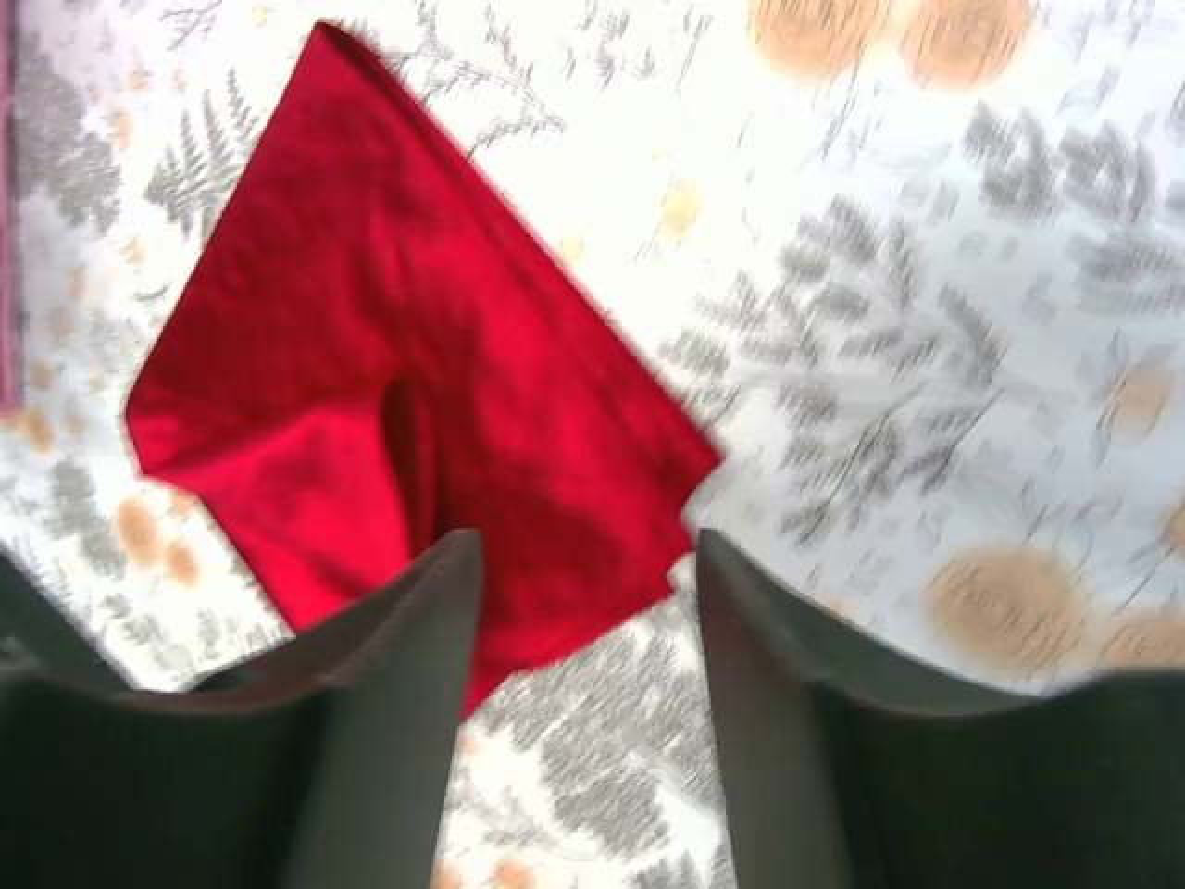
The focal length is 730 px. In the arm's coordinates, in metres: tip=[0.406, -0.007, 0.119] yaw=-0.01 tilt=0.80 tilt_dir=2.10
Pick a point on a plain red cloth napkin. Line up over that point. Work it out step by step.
Plain red cloth napkin: pixel (376, 375)
Going straight down, the gripper lands at: (738, 451)
Error right in the image ≈ -0.152 m
Error up in the image ≈ 0.018 m
Image right, in the arm's axes = (cos(yaw), sin(yaw)) = (cos(-0.01), sin(-0.01)) = (1.000, -0.010)
Image up, in the arm's axes = (-sin(yaw), cos(yaw)) = (0.010, 1.000)
Move = error right · image right + error up · image up = -0.152 · (1.000, -0.010) + 0.018 · (0.010, 1.000) = (-0.152, 0.020) m
Goal = tip + move = (0.406, -0.007) + (-0.152, 0.020) = (0.254, 0.013) m
Distance to move = √((-0.152)² + 0.020²) = 0.153 m
Already lined up (within 0.02 m)? 0.153 ≥ 0.02, so no
